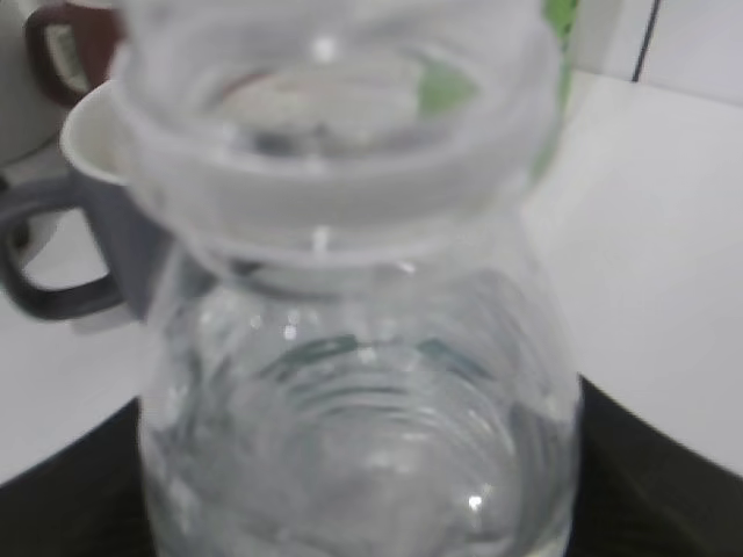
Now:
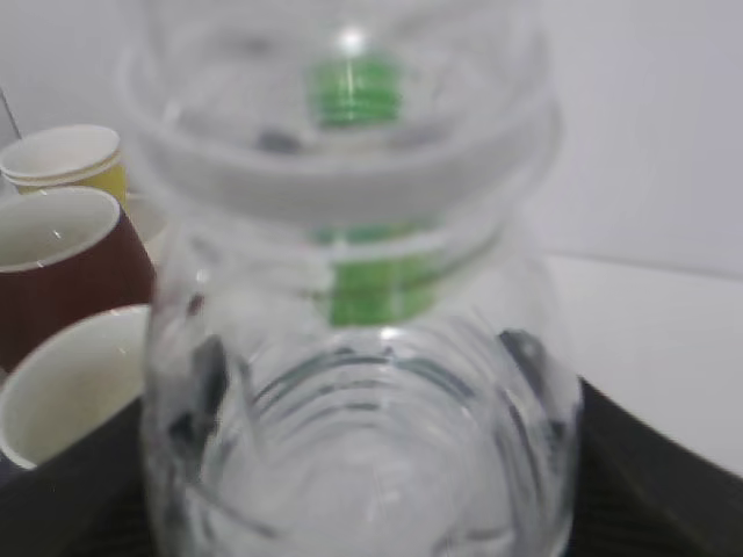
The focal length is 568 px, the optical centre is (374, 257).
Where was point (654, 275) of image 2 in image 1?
out of view
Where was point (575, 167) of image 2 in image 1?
out of view
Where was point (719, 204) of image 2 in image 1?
out of view
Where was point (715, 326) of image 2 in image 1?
out of view
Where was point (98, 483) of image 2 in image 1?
on the gripper
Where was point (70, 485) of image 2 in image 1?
on the gripper
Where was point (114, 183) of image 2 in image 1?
out of view
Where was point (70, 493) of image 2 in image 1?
on the gripper
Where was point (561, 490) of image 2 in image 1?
on the gripper
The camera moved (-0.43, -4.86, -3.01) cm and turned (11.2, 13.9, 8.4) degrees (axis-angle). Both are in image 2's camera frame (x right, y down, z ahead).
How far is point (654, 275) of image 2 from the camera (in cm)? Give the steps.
In image 1: out of view, so can't triangulate
Depth by eye ~ 30.0 cm
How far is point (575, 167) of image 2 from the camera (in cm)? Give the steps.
In image 1: out of view, so can't triangulate
Depth by eye ~ 33.3 cm
